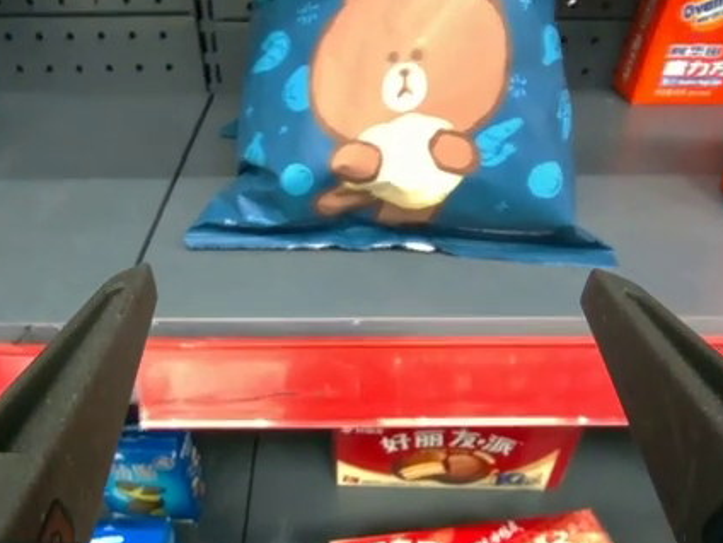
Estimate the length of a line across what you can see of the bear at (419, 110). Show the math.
True span ≈ 8.5 cm
Opposite edges: (312, 110), (495, 110)
Span in the image = 495 − 312 = 183 px
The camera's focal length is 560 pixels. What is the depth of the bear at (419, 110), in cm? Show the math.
Depth = focal length × true span ÷ span in the image = 560 × 8.5 ÷ 183 = 26.0 cm
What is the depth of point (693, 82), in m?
0.442
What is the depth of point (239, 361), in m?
0.248
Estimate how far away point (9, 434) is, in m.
0.078
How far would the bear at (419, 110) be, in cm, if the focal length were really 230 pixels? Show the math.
Depth = focal length × true span ÷ span in the image = 230 × 8.5 ÷ 183 = 10.7 cm
